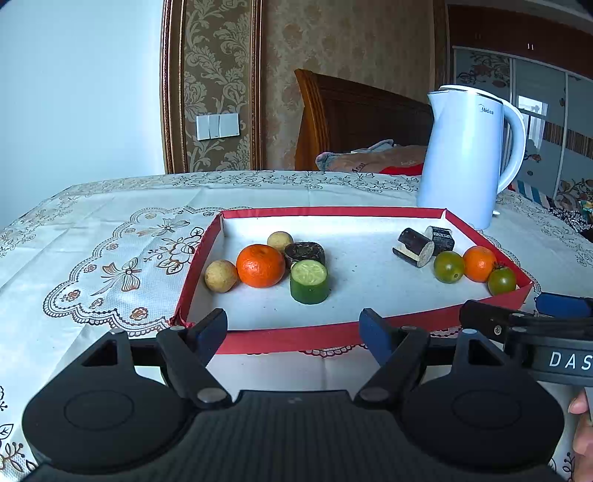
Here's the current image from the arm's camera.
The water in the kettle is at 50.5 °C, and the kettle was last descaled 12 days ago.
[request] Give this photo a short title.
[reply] Produce in a tray beside a kettle
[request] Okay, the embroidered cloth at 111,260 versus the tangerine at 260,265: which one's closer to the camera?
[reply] the tangerine
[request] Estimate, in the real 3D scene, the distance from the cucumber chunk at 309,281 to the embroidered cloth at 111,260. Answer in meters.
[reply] approximately 0.246 metres
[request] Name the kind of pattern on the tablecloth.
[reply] Brown floral pattern
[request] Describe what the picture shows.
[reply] A black gripper faces a white tray with red sides holding small fruits and cut vegetable pieces, on a patterned tablecloth with a pale kettle behind it and a bed in the background.
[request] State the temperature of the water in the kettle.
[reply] The water in the kettle is at 50.5 °C.
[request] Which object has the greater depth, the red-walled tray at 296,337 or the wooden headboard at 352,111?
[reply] the wooden headboard
